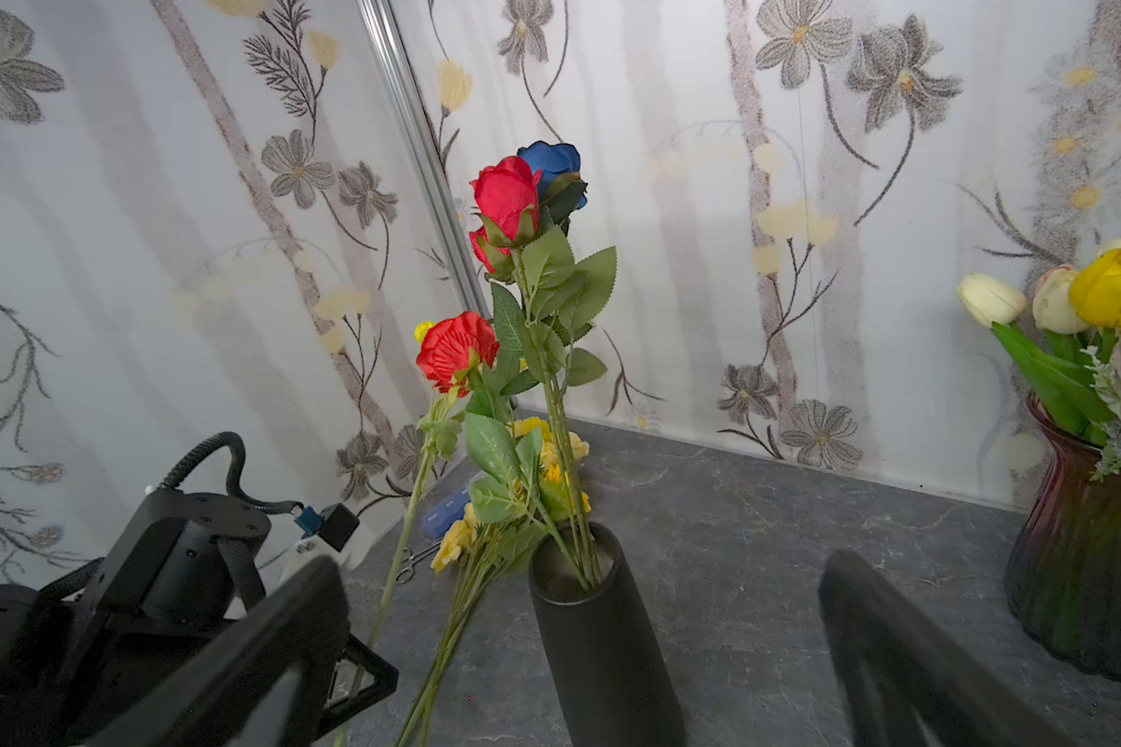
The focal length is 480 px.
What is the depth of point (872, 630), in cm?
8.0
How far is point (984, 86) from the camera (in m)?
0.443
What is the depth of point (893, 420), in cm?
59.5
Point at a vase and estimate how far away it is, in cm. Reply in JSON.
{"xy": [618, 703], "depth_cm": 35.0}
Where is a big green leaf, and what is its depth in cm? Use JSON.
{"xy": [485, 432], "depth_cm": 39.6}
